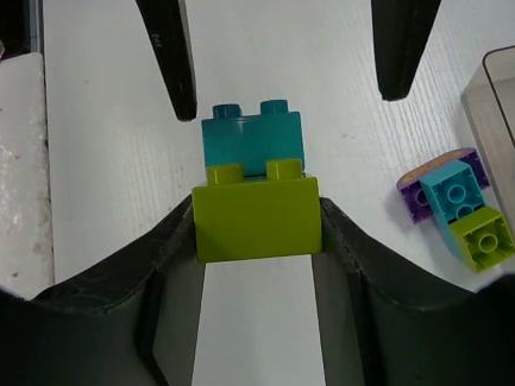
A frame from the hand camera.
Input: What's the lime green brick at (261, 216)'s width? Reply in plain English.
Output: 1.9 cm wide.
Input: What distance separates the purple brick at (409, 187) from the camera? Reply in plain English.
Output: Approximately 34.0 cm.
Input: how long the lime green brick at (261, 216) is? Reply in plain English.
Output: 3.2 cm.
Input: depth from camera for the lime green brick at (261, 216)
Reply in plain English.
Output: About 11.6 cm.
